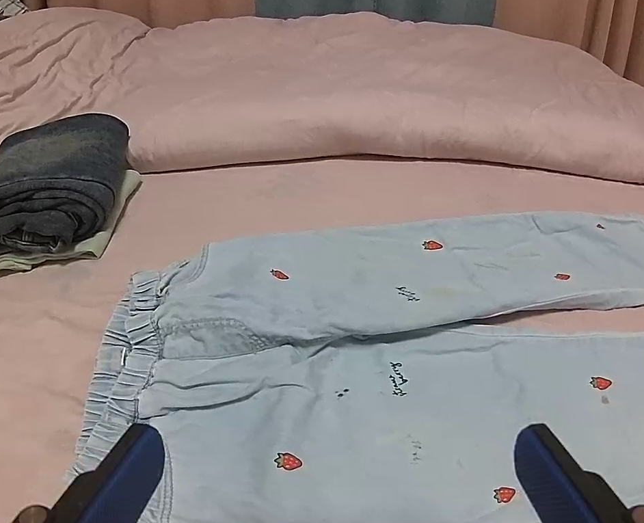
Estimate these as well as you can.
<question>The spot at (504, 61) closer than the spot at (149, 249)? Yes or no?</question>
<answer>no</answer>
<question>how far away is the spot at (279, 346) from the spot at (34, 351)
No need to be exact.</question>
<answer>0.25 m</answer>
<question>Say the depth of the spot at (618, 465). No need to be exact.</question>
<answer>0.22 m</answer>
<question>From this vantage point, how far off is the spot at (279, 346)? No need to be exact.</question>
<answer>0.32 m</answer>
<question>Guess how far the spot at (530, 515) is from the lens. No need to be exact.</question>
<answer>0.21 m</answer>
